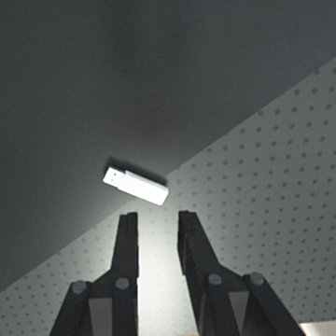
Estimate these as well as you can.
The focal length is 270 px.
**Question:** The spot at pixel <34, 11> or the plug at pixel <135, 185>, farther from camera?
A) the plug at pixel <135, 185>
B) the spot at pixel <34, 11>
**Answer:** A

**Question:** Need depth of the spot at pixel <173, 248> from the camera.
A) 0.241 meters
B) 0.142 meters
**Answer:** A

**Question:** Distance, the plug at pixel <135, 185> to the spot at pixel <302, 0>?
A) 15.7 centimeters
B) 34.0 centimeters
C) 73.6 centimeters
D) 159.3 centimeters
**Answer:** A

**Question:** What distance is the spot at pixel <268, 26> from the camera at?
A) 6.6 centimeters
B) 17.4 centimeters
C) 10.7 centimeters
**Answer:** B

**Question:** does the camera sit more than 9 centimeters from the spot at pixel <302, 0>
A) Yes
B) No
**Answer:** A

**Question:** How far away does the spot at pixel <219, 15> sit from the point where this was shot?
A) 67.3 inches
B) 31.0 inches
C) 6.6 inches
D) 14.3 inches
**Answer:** C

